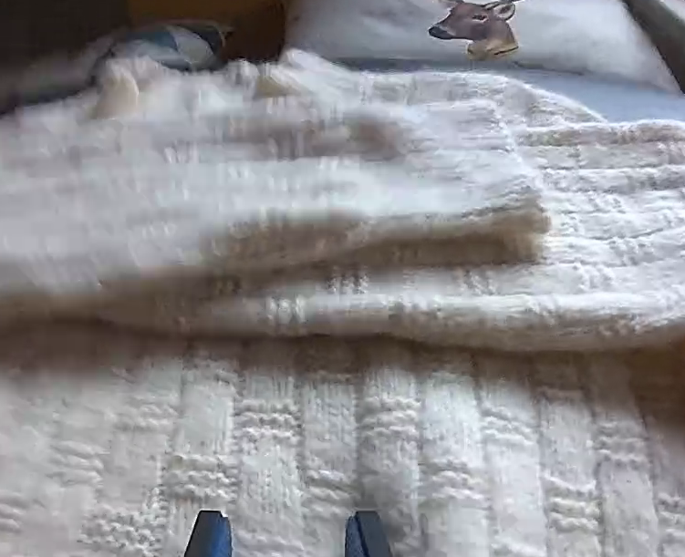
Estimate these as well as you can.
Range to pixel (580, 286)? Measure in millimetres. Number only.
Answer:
164
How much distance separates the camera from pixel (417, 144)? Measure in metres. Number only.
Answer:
0.221
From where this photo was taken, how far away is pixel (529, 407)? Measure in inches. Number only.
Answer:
5.9
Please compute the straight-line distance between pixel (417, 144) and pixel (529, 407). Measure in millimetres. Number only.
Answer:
117
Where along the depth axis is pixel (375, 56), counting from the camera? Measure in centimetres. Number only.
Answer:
61.2
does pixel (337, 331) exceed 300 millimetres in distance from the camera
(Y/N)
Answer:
N
